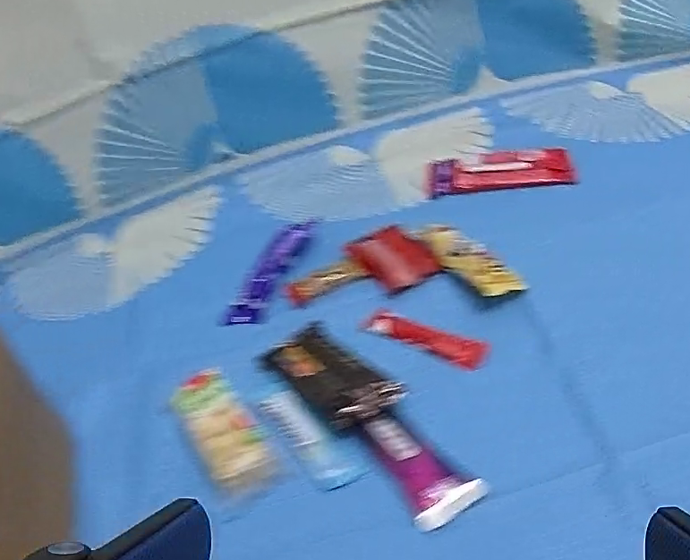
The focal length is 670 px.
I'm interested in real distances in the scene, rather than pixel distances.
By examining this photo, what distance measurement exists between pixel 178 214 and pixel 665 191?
49.2 centimetres

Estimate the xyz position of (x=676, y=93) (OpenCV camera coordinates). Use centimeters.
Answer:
(36.4, -22.0, 67.1)

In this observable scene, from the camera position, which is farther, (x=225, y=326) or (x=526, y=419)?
(x=225, y=326)

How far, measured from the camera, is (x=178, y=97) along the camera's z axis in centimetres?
69.0

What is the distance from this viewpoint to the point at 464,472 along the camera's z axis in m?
0.373

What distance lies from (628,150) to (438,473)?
1.329ft

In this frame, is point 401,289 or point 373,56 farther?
point 373,56

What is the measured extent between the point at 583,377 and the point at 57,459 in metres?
0.378

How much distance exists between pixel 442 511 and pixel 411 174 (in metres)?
0.388

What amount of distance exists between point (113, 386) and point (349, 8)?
17.55 inches

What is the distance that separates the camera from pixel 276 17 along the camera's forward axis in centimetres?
67.2

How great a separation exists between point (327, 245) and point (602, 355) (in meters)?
0.275

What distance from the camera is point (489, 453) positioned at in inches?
15.16

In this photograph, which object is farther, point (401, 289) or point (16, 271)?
point (16, 271)

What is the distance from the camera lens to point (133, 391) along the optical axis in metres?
0.526

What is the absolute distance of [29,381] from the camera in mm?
459

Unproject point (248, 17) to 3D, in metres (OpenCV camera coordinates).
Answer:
(-0.107, -0.278, 0.669)

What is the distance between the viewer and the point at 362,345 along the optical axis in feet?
1.616

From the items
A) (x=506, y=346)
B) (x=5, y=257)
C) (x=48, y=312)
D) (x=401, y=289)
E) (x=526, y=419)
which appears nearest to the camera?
(x=526, y=419)

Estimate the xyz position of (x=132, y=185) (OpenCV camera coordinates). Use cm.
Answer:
(-23.8, -10.8, 72.0)

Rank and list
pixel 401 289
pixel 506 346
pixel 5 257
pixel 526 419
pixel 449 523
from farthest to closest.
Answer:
1. pixel 5 257
2. pixel 401 289
3. pixel 506 346
4. pixel 526 419
5. pixel 449 523

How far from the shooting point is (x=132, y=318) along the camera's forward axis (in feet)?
2.000

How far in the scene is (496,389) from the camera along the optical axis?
424mm
